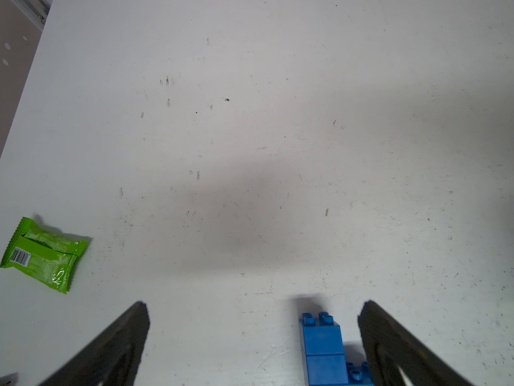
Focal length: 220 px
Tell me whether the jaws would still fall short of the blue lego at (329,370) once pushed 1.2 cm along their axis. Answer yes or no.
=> yes
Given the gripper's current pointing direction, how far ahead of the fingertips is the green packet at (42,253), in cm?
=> The axial distance from the jaws to the green packet at (42,253) is 12.0 cm.
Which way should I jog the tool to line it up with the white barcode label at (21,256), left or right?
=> The side of the gripper that the white barcode label at (21,256) is on is the left.
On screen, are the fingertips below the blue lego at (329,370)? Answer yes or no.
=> No.
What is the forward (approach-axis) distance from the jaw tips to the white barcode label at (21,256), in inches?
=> The approach-axis offset between the TCP and the white barcode label at (21,256) is 4.7 in.
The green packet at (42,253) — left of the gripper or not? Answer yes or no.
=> yes
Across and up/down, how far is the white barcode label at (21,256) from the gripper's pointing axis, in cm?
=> The sideways and vertical offset from the gripper's axis to the white barcode label at (21,256) is 25.4 cm left and 8.2 cm down.
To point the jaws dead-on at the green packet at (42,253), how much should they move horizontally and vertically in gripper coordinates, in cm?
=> To center the green packet at (42,253) on the tool axis, the gripper moves 23.0 cm left and 7.9 cm down.
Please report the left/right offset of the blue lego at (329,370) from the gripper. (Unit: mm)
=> Seen from the wrist camera, the blue lego at (329,370) is offset from the fingertips by 62 mm right.
